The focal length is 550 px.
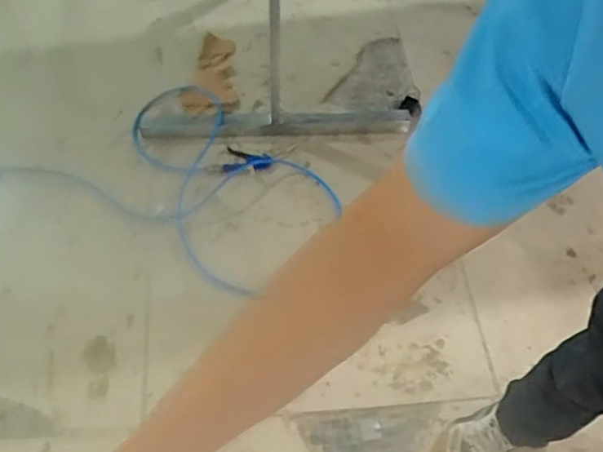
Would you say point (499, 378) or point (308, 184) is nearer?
point (499, 378)

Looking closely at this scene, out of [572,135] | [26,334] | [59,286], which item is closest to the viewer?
[572,135]

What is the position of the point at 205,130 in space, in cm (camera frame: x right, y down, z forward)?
(-28.1, -28.0, 159.8)

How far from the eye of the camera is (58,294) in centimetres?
151.1

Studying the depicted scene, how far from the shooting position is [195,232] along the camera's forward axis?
157.0 centimetres

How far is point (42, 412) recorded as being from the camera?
123.8cm

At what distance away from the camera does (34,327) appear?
1.37 m

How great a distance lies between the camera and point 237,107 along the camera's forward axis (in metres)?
1.69

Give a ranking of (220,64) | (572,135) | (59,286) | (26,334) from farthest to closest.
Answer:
(220,64), (59,286), (26,334), (572,135)

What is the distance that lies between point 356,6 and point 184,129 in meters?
0.73

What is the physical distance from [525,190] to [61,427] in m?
1.21

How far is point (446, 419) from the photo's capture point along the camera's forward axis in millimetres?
1276

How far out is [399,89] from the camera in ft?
5.58

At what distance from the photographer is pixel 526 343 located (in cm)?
138.5

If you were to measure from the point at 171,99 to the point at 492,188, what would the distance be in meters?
1.43

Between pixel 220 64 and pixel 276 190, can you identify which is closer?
pixel 276 190

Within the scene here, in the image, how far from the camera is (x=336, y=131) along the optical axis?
1.60 metres

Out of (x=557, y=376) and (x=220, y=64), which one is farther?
(x=220, y=64)

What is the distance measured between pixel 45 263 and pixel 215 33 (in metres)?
0.90

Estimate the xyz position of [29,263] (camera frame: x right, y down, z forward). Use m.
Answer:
(-0.737, 0.103, 1.464)

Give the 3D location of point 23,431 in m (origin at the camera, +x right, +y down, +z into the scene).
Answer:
(-0.608, 0.448, 1.180)

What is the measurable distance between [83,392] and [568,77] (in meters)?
1.29

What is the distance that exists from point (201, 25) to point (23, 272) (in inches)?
36.98
